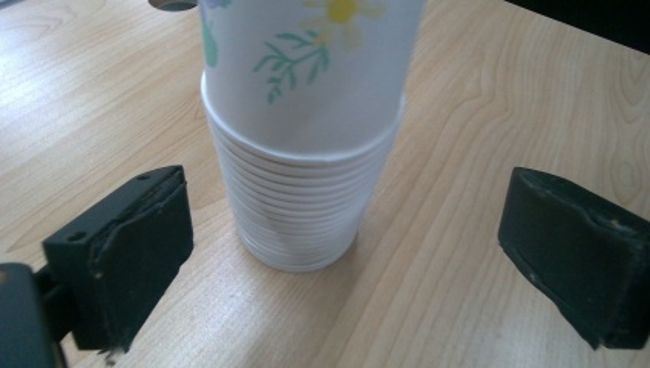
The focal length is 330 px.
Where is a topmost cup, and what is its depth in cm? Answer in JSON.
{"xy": [307, 57], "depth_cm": 7.8}
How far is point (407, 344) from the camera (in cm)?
16.6
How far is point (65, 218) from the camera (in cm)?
18.4
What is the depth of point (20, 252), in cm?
17.1
